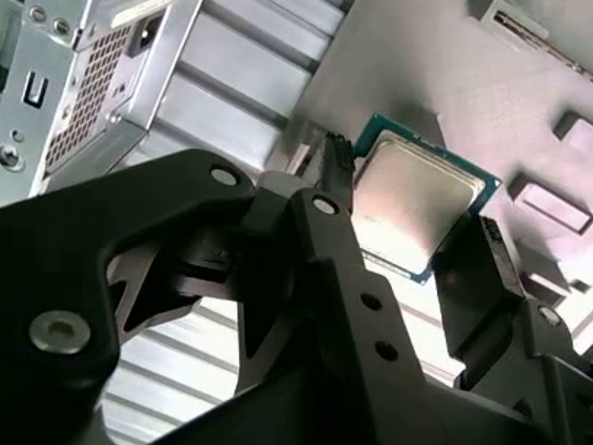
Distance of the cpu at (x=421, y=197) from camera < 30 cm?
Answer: yes
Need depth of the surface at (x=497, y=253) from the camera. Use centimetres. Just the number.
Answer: 13.9
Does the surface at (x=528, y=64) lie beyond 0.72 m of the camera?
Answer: no
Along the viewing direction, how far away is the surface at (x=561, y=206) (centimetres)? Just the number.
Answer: 35.3
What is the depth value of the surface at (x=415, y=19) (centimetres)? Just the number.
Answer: 32.1
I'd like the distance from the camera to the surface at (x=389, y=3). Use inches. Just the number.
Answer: 12.6
